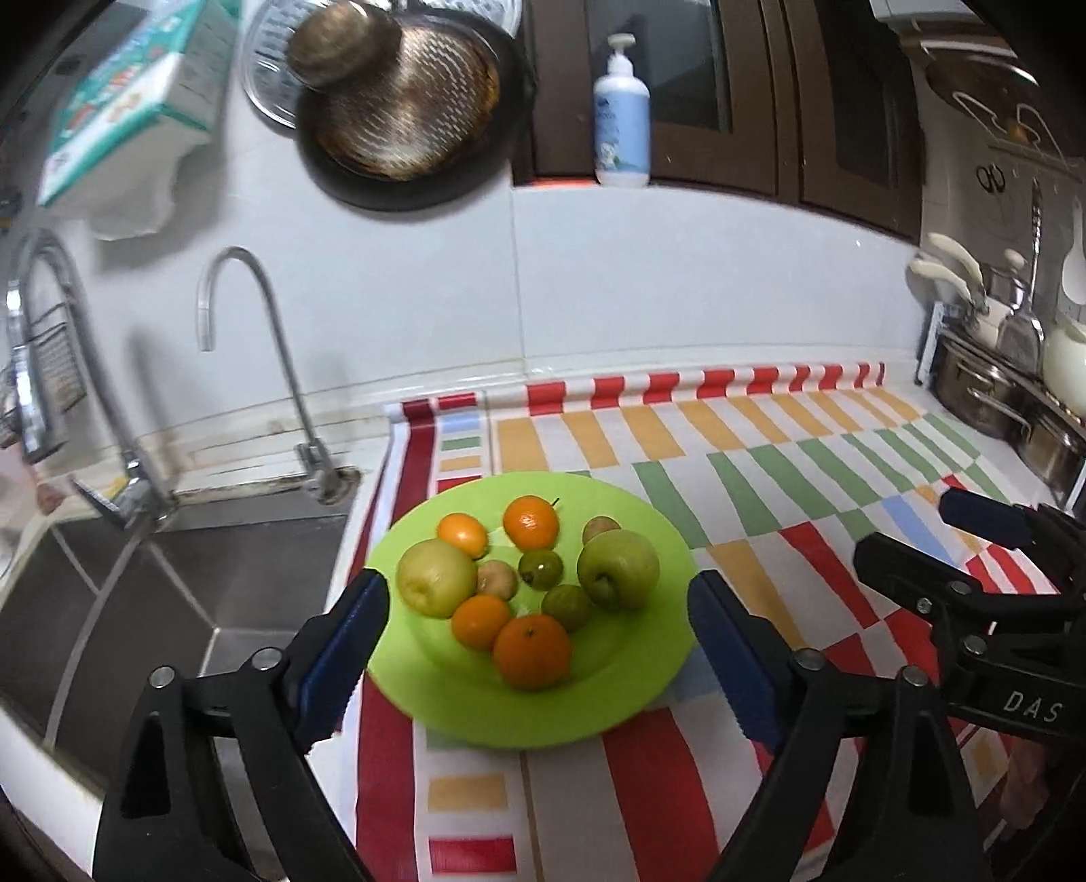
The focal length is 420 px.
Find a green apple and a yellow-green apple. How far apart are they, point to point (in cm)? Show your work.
Green apple: at (617, 570), depth ≈ 22.5 cm
Yellow-green apple: at (437, 575), depth ≈ 22.9 cm
Difference across the image ≈ 10.2 cm
Depth difference = 22.9 - 22.5 = 0.4 cm
Distance = √(difference across the image² + depth difference²) = √(10.2² + 0.4²) = 10.2 cm
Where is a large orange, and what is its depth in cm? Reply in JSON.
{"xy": [531, 650], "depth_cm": 19.3}
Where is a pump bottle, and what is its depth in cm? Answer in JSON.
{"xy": [622, 114], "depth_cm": 31.0}
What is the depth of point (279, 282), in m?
0.352
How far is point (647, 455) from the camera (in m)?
0.391
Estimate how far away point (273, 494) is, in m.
0.396
